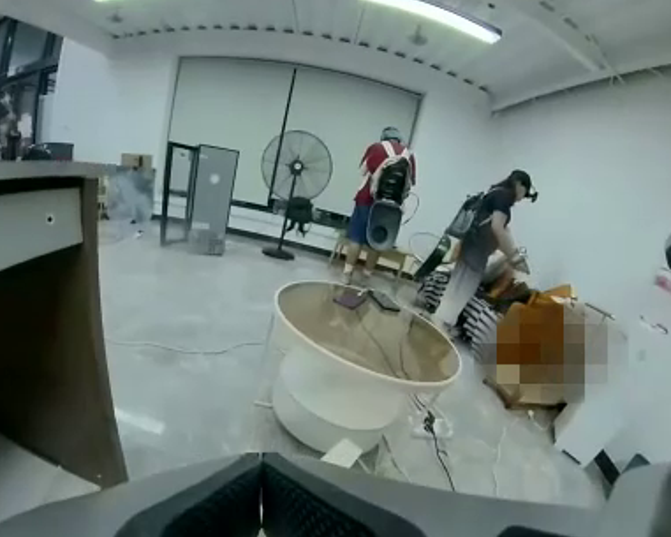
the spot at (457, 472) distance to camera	0.88 m.
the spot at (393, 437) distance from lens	0.97 m.
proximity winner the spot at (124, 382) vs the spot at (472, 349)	The spot at (124, 382).
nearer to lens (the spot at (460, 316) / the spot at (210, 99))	The spot at (460, 316).
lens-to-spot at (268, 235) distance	3.96 m.
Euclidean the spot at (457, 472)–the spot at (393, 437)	0.30 m.
